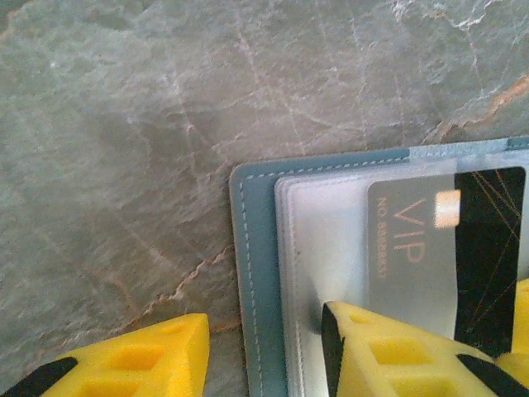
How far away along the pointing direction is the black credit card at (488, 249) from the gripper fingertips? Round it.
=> 2 cm.
